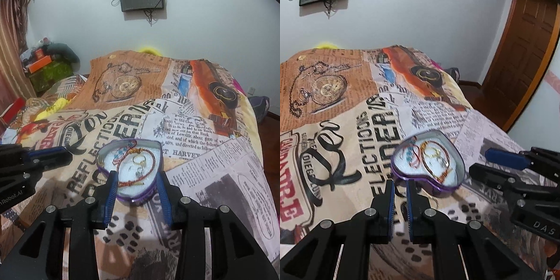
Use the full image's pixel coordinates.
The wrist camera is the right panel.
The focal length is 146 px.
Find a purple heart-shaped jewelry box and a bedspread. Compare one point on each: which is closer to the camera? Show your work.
Purple heart-shaped jewelry box: at (445, 188), depth ≈ 16.4 cm
Bedspread: at (353, 137), depth ≈ 22.0 cm
Depths: 16.4 < 22.0
Closer: purple heart-shaped jewelry box
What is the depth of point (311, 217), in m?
0.150
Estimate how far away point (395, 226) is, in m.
0.148
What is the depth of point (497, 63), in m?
1.391
